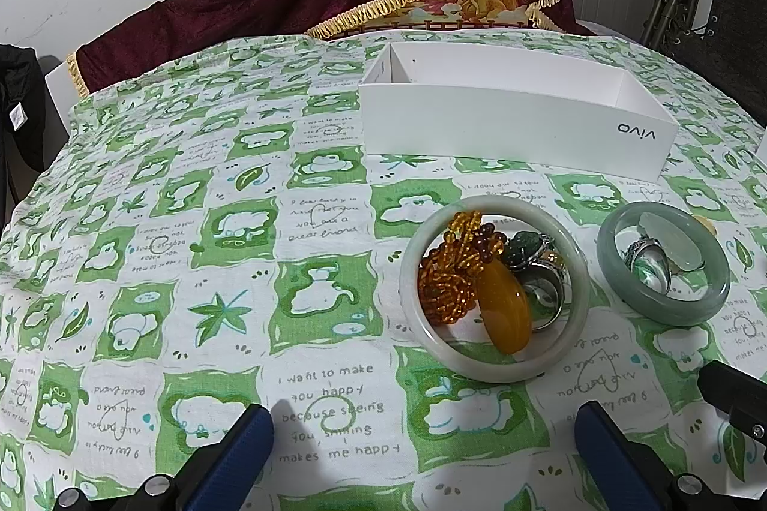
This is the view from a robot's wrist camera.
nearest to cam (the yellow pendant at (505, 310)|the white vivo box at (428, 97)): yellow pendant
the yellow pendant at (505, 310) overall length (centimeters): 3
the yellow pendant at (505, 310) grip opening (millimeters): 16
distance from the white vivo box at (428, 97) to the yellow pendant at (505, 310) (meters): 0.12
